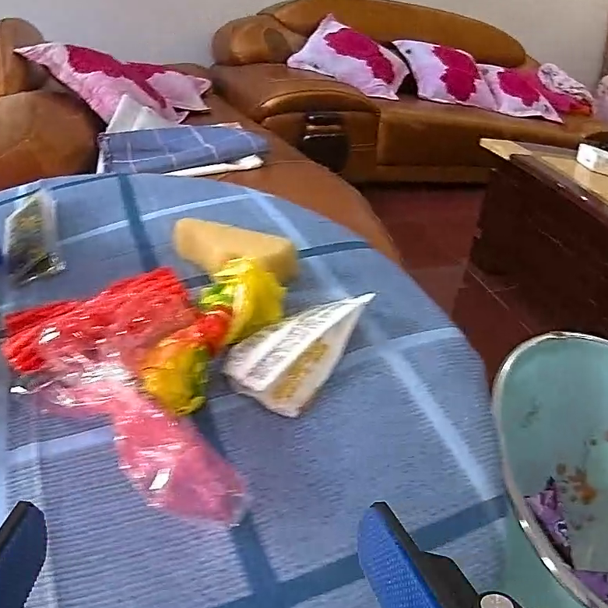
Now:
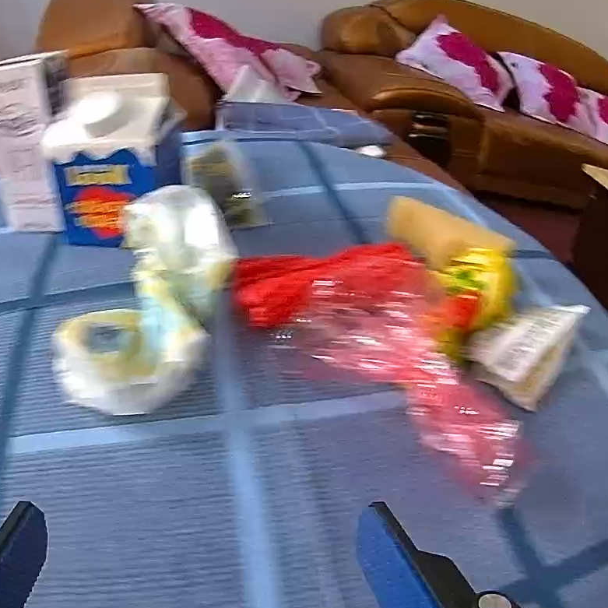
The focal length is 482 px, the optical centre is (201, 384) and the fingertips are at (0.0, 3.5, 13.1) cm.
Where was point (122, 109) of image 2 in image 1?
out of view
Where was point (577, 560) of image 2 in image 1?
[320, 573]
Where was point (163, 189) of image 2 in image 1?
out of view
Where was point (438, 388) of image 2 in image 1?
[127, 416]
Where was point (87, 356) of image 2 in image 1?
out of view
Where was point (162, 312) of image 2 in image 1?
out of view
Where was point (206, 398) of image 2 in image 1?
out of view
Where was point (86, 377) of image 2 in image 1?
out of view
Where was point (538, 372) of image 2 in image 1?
[301, 375]
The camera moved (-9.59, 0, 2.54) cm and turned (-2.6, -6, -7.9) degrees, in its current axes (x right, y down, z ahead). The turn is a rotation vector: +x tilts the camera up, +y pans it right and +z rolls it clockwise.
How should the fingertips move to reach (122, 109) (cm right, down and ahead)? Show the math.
In image 1: out of view, so can't triangulate
Depth ~ 24.8 cm
Right of the camera ~ -4.6 cm
Down from the camera ~ -16.2 cm
Offset = (right, down, depth) - fingertips = (-4.6, -16.2, 24.8) - (0.0, 3.5, 13.1) = (-4.6, -19.7, 11.7) cm
Between the fingers? no
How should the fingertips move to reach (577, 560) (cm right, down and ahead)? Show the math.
In image 1: (320, 573)
Lens distortion: too large to triangulate
Depth ~ 13.8 cm
Right of the camera ~ 15.0 cm
Down from the camera ~ 7.0 cm
Offset = (right, down, depth) - fingertips = (15.0, 7.0, 13.8) - (0.0, 3.5, 13.1) = (15.0, 3.5, 0.7) cm
Between the fingers? no
